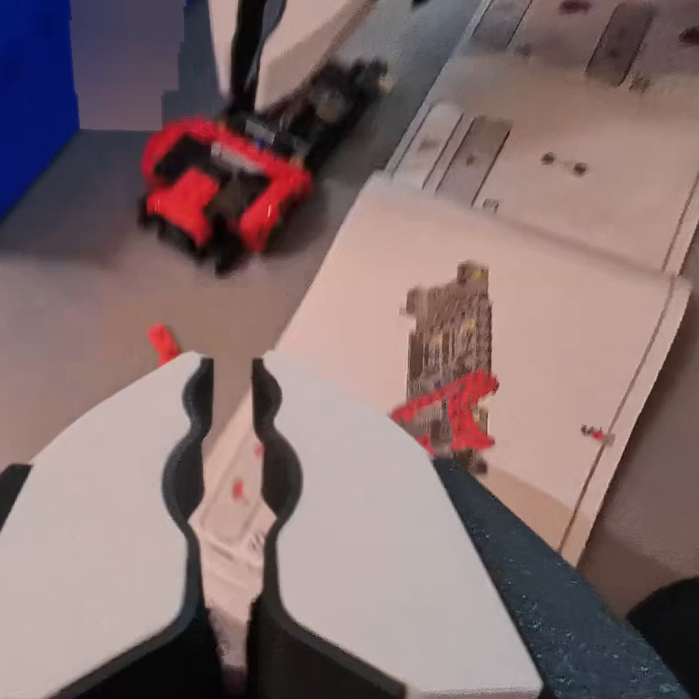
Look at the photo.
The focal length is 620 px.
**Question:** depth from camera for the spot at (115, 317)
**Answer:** Around 25.6 cm.

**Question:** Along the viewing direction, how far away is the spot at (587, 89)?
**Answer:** The depth is 32.4 cm.

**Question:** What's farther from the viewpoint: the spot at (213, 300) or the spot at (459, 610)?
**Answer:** The farther one is the spot at (213, 300).

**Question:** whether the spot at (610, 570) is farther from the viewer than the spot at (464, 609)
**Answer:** yep

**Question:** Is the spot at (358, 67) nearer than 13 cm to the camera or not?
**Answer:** nope

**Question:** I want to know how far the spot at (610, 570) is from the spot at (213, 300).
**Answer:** Estimated: 17.9 cm.

